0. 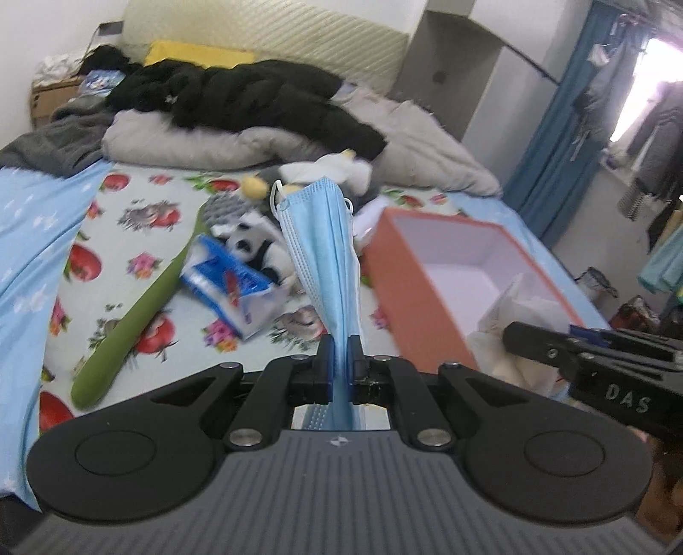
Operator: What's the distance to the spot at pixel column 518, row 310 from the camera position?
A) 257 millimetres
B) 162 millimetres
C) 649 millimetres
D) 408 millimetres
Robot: B)
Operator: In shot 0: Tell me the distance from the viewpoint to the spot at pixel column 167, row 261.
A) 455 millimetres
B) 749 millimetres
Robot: A)
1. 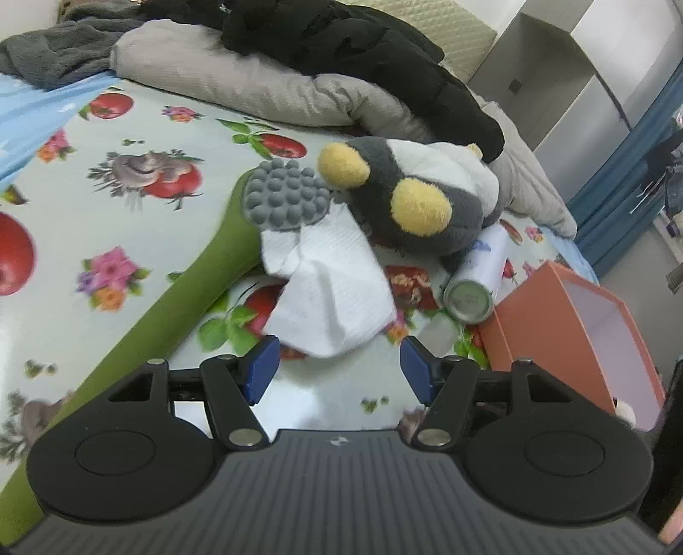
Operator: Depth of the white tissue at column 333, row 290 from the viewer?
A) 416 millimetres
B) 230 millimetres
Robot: B)
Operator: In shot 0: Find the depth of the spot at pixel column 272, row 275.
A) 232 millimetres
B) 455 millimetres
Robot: B)
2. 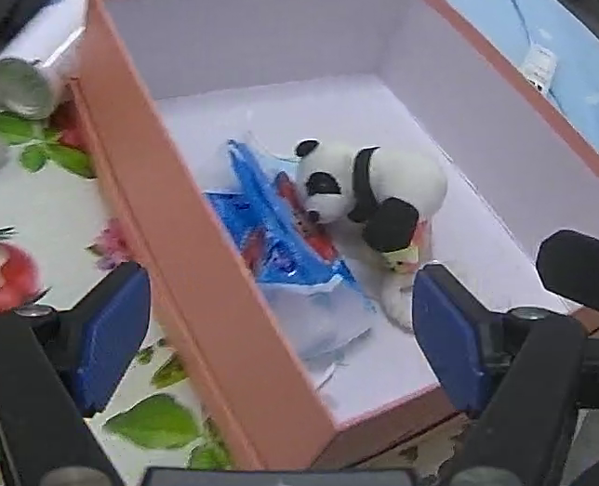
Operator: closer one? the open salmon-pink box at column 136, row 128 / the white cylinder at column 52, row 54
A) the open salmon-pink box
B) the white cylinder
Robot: A)
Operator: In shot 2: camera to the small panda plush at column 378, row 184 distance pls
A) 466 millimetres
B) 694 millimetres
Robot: A)
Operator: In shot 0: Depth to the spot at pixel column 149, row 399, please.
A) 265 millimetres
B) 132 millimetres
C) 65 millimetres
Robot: C)
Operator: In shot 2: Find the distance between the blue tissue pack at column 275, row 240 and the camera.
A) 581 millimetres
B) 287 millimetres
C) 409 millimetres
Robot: C)
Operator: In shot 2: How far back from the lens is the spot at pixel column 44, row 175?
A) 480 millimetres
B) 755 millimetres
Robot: A)
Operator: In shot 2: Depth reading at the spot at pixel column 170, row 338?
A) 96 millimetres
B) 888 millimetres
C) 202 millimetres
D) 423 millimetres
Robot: D)
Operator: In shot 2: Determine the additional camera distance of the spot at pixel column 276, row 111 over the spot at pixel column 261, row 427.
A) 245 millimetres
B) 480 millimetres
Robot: A)
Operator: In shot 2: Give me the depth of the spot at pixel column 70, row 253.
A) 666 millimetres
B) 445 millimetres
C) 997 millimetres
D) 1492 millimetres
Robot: B)
